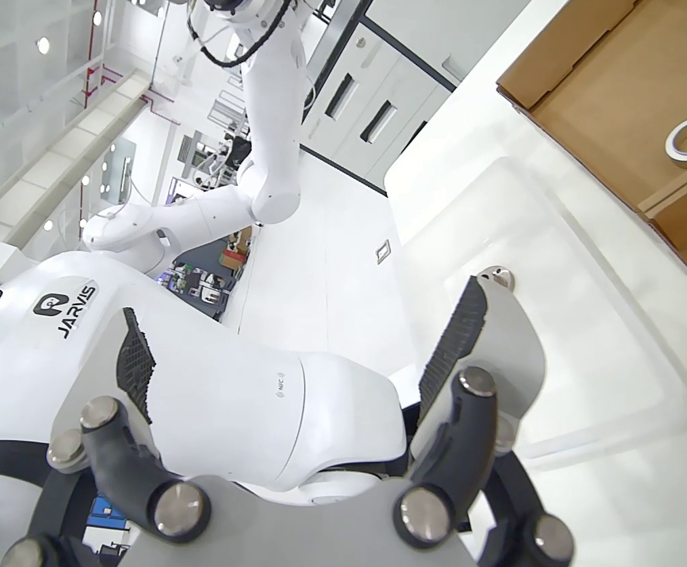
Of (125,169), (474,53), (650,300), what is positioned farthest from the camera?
(125,169)

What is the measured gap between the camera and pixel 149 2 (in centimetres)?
451.6

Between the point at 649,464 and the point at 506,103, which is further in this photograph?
the point at 506,103

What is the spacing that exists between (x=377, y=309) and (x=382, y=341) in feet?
0.783

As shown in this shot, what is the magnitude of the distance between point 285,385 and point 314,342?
2139mm

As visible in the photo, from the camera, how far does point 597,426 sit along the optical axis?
0.300 metres

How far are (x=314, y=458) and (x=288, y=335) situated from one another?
2567mm

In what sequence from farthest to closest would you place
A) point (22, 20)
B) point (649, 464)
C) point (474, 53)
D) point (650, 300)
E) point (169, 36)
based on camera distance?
point (169, 36) → point (22, 20) → point (474, 53) → point (650, 300) → point (649, 464)

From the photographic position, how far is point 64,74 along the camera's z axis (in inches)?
169.63

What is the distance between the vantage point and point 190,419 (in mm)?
379

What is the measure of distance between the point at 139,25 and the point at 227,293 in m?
4.559

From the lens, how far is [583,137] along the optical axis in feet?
1.360

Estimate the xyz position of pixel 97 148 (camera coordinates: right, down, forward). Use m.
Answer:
(-3.861, -2.125, 4.659)

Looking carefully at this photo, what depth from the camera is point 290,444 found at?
443 mm

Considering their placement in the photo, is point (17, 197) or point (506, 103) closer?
point (506, 103)

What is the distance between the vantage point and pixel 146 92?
17.574 ft

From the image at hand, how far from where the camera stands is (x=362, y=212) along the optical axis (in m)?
2.676

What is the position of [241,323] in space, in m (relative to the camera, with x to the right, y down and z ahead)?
(-1.348, 0.513, 4.090)

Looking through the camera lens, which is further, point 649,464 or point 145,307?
point 145,307

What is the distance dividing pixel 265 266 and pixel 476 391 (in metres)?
4.320

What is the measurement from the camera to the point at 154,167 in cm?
549.1

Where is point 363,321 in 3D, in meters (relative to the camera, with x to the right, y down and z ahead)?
(0.106, 0.244, 2.088)

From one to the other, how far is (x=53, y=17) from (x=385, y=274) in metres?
5.619
